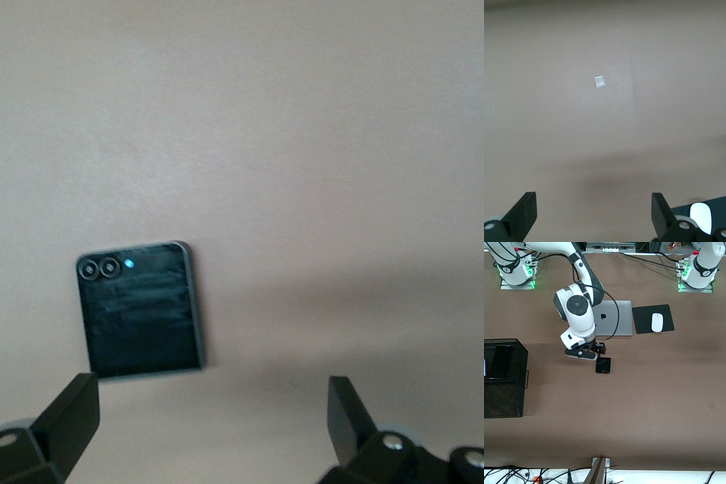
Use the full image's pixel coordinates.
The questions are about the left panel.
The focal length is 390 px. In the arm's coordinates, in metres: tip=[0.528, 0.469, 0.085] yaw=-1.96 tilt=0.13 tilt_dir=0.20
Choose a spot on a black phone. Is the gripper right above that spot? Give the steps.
Black phone: pixel (140, 309)
Where the gripper would land: (235, 333)
Offset right in the image ≈ -0.059 m
Offset up in the image ≈ 0.018 m
Image right, in the arm's axes = (cos(yaw), sin(yaw)) = (cos(-1.96), sin(-1.96)) = (-0.379, -0.925)
Image up, in the arm's axes = (-sin(yaw), cos(yaw)) = (0.925, -0.379)
Move = offset right · image right + offset up · image up = -0.059 · (-0.379, -0.925) + 0.018 · (0.925, -0.379) = (0.039, 0.048) m
New position = tip + move = (0.528, 0.469) + (0.039, 0.048) = (0.567, 0.517) m
Distance to move = √(0.039² + 0.048²) = 0.062 m
Lined up (within 0.02 m)? 0.062 ≥ 0.02, so no
